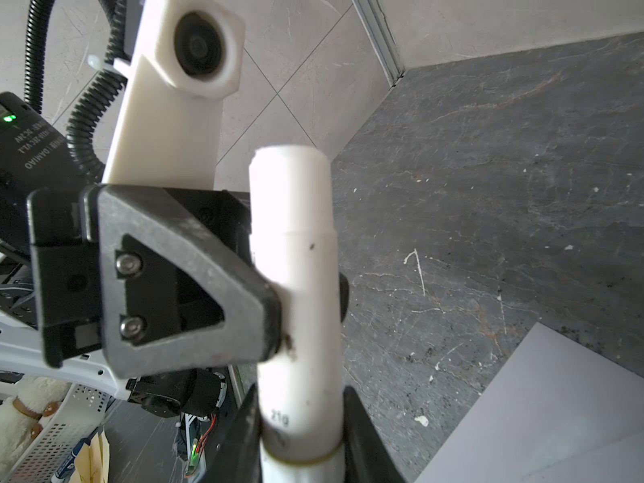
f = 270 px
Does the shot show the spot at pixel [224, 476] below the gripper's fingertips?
Yes.
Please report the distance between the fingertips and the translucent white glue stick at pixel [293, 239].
The fingertips are 2 inches from the translucent white glue stick at pixel [293, 239].
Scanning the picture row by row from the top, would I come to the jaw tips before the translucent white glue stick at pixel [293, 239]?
No.
